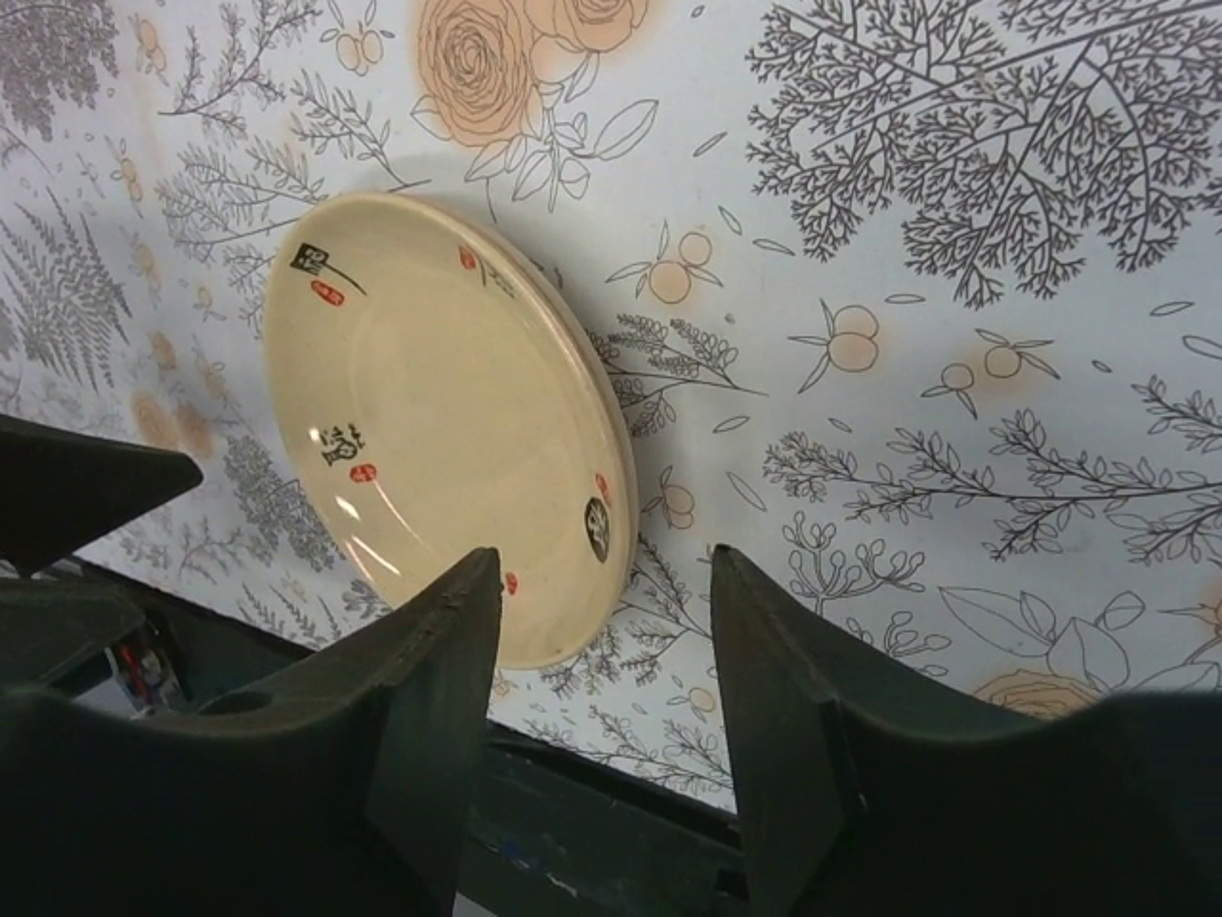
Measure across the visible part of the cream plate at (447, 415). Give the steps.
Actual size ≈ 14.3 cm
Edge pixels: (334, 200), (570, 654)
Size in pixels = sqrt((570 - 334)^2 + (654 - 200)^2) = 512 px
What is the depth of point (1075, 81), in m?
0.126
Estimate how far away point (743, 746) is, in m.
0.111
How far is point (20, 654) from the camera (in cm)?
19.4
